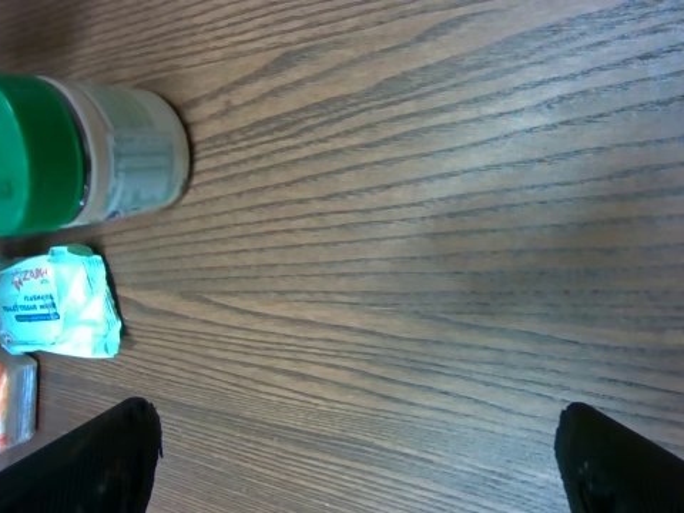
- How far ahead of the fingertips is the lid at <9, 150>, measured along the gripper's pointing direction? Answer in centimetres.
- approximately 10.3 cm
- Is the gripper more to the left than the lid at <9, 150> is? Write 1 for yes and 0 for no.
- 0
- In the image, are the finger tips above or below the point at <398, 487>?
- above
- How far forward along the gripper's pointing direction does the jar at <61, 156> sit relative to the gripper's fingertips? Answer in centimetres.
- approximately 11.0 cm
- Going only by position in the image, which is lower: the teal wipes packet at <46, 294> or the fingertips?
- the fingertips
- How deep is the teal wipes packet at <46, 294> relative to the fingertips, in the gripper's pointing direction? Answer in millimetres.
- approximately 175 mm
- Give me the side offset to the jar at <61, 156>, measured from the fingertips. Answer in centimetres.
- 12.0 cm to the left
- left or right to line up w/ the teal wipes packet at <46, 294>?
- left
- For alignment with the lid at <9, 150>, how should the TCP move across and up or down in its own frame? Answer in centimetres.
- 13.5 cm to the left; 3.5 cm up
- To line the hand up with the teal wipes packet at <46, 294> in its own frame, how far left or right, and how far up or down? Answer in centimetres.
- 19.6 cm to the left; 6.9 cm down
